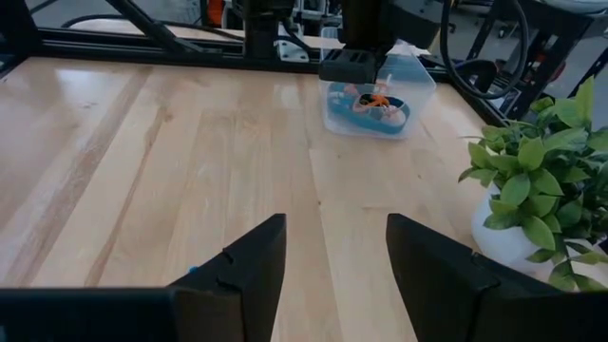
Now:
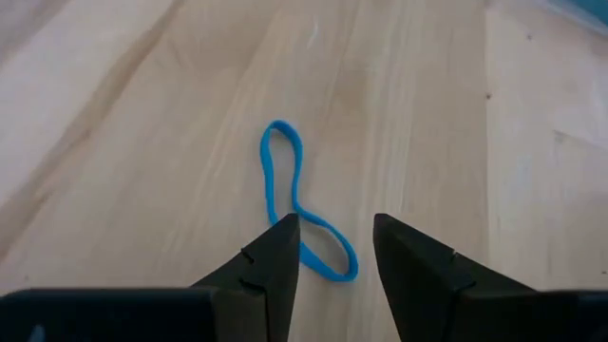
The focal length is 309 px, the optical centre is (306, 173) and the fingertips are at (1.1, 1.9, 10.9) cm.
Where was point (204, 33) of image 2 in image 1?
[140, 232]
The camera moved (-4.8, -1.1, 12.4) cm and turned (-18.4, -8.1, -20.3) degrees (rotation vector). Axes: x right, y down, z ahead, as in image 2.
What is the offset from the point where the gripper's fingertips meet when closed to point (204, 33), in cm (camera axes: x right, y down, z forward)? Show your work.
Same point in image 1: (140, 232)
Lens distortion: small
Without the rotation = (140, 232) rotated by (18.4, 8.1, 20.3) degrees = (197, 82)
Disparity in y = 82 − 33 = 49 px
Pixels from centre = 82 − 173 = -91 px
Depth = (focal length × move down − pixels from centre × move ahead) / disparity = (309 × (-1.1) − (-91) × 12.4) / 49 = (-339.9 − (-1128.4)) / 49 = 788.5 / 49 = 16.1 cm
Right of the camera = (x − centre x) × depth / focal length = (204 − 306) × 16.1 / 309 = -5.3 cm
Down from the camera = (y − centre y) × depth / focal length = (33 − 173) × 16.1 / 309 = -7.3 cm
Offset = (right, down, depth) − fingertips = (-5.3, -7.3, 16.1) − (1.1, 1.9, 10.9) = (-6.4, -9.2, 5.2) cm
If I closed now, would that point be between the fingertips? no
